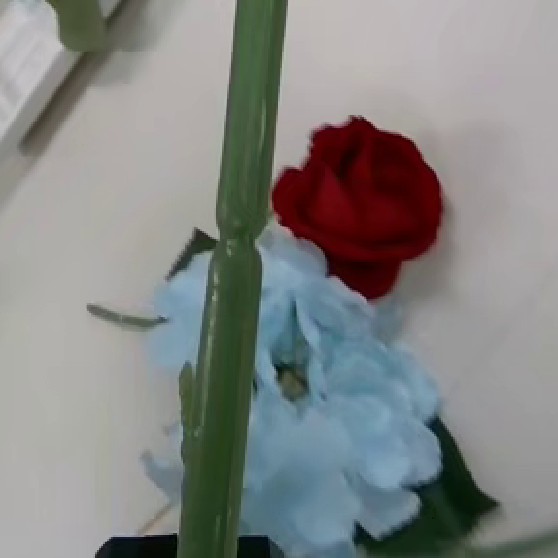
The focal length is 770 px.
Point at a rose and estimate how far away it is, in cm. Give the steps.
Position in the image: (368, 201)
Opposite edges: (309, 148), (420, 254)
Apparent size = √((420 - 309)² + (254 - 148)²) = 153 px
Actual size ≈ 8.0 cm
Depth = focal length · actual size / apparent size = 770 · 8.0 / 153 = 40.3 cm
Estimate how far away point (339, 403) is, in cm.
36.2
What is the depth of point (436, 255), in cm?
41.1
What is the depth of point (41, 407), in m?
0.598
